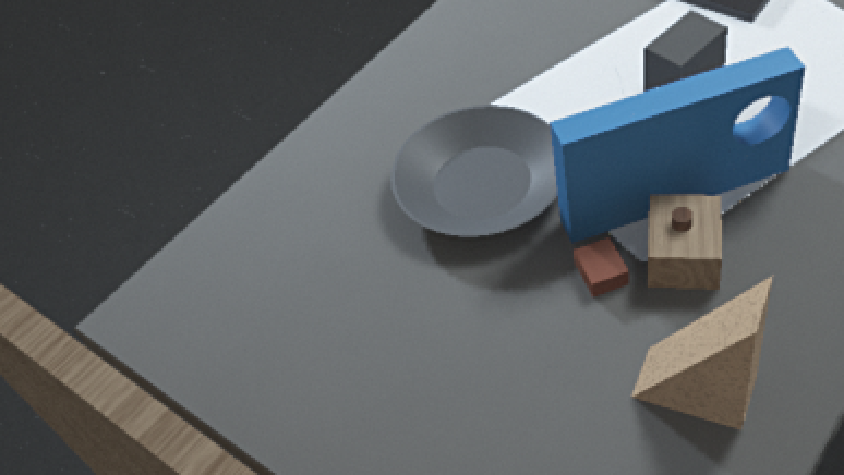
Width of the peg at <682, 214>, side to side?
1.5 cm
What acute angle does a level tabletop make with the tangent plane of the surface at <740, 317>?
57 deg
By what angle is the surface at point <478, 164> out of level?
0 deg
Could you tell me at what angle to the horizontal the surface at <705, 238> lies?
0 deg
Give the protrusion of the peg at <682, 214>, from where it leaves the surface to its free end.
1.1 cm
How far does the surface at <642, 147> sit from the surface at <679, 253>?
8.1 cm
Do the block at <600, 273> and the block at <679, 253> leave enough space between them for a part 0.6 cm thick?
yes
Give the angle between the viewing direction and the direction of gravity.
41 deg
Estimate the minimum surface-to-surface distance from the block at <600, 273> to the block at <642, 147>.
1.7 cm
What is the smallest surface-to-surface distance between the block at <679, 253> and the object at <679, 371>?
5.2 cm
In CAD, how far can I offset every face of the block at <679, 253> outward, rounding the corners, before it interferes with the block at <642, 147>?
0.7 cm
